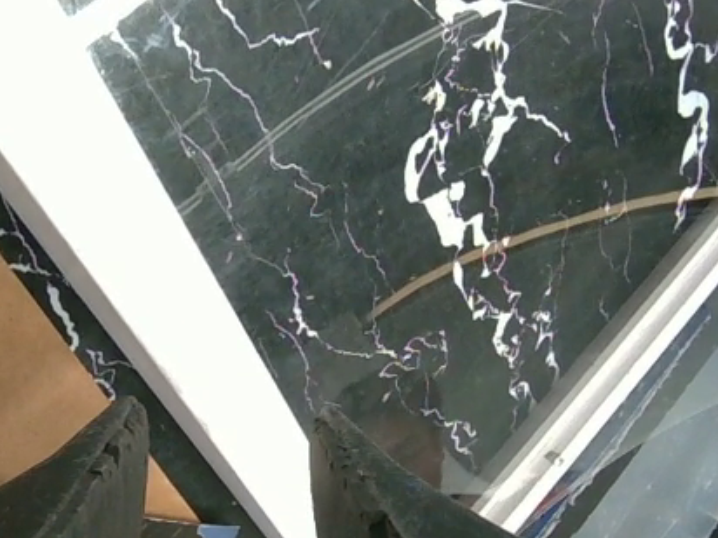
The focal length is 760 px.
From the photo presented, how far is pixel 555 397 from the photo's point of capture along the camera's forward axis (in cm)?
35.4

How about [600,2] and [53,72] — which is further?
[600,2]

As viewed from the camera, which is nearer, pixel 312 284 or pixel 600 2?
pixel 312 284

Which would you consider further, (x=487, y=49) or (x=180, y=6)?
(x=487, y=49)

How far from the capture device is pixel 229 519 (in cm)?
22.2

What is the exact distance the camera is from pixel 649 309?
0.373 metres

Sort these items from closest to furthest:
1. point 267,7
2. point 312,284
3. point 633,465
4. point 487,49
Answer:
point 267,7 → point 312,284 → point 487,49 → point 633,465

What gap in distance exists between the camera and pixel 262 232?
0.194 meters

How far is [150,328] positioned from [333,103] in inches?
3.21

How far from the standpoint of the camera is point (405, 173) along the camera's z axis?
228 mm

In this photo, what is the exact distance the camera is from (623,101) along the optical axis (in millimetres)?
313

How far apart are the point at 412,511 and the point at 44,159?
0.258ft

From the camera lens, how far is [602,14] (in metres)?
0.277

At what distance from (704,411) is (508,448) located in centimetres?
31.7

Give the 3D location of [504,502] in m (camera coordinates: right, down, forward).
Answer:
(0.060, 0.098, 0.323)

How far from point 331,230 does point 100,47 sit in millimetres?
88

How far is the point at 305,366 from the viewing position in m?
0.227

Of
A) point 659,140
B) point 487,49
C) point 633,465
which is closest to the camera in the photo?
point 487,49

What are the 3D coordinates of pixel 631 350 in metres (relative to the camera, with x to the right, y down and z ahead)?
(0.123, 0.038, 0.367)

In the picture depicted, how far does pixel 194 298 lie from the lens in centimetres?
15.4

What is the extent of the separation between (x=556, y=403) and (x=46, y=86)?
0.287 m

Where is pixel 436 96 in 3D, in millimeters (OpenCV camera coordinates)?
(21, -49, 227)

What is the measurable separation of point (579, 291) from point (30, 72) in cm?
28.0
